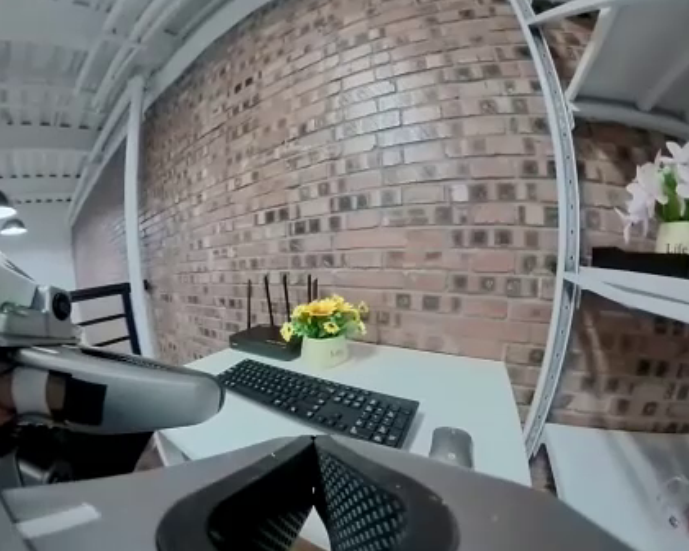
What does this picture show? A robot gripper reaches toward a white desk set against a brick wall, with a keyboard, a mouse, a router and a pot of yellow flowers on it.
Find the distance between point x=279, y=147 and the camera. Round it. Somewhere near 90 centimeters.
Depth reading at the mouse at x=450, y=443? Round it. That's 29 centimeters.
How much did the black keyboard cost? The photo doesn't show what the keyboard cost, so I can't tell.
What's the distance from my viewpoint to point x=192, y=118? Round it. The camera is 116 centimeters from point x=192, y=118.
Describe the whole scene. A white desk stands against a brick wall, holding a black keyboard, a dark mouse, a black router with several antennas and a light-coloured pot of yellow flowers. To the right is a white metal shelving unit with a pot of pale flowers on it. Grey robot parts and dark gripper fingers fill the foreground and left side, under a white ceiling with exposed beams.
